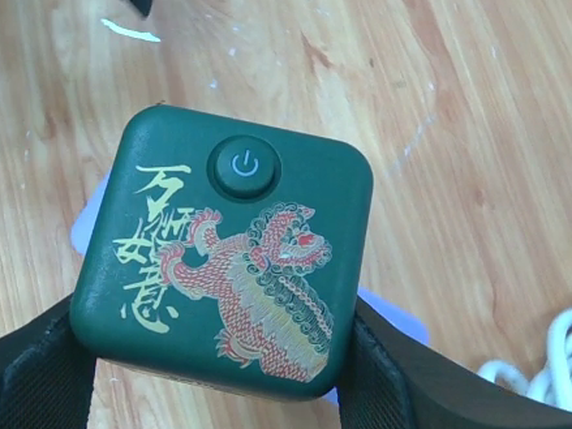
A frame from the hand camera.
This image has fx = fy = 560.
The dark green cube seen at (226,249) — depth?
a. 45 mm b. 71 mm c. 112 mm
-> c.
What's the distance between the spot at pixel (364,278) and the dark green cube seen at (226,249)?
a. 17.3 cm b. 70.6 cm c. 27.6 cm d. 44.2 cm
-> a.
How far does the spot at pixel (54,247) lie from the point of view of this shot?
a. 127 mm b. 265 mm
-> b.
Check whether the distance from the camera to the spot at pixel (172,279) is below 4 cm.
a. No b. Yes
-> a.
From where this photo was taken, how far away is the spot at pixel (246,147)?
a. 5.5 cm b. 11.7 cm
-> b.
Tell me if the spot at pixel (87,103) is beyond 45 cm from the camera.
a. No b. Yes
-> a.
